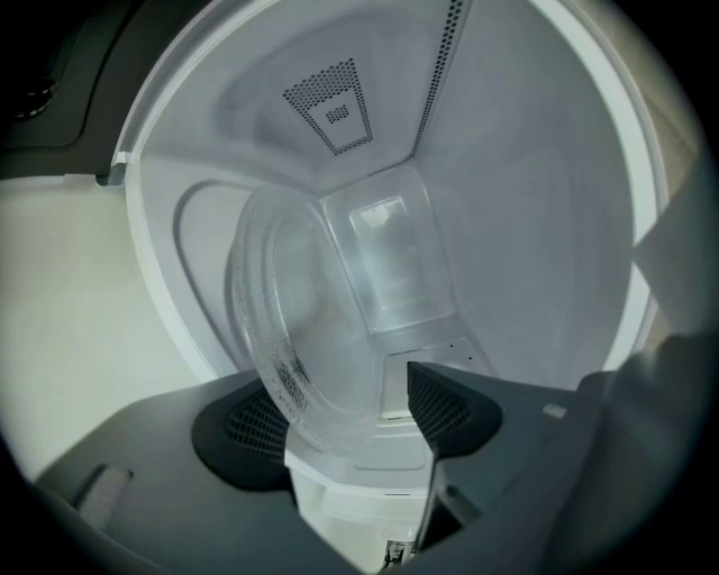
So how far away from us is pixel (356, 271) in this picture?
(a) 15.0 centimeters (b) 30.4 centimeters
(b) 30.4 centimeters
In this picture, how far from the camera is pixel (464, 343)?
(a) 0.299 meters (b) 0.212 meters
(b) 0.212 meters
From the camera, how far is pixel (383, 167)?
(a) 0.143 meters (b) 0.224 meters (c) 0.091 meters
(b) 0.224 meters
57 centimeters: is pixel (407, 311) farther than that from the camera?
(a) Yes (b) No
(b) No
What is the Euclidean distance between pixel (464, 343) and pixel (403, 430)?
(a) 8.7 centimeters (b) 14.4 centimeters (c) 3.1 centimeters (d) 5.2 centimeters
(b) 14.4 centimeters
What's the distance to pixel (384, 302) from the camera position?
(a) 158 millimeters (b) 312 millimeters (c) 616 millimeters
(b) 312 millimeters
